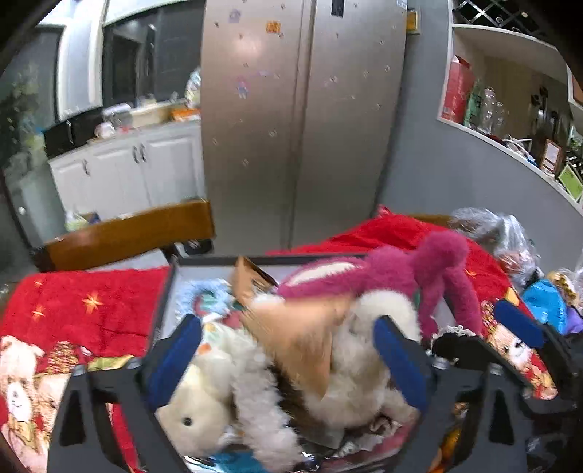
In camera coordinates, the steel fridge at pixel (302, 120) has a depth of 84.0 centimeters.
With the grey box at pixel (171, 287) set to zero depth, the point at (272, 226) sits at 98.1 centimeters.
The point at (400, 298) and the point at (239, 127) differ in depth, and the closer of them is the point at (400, 298).
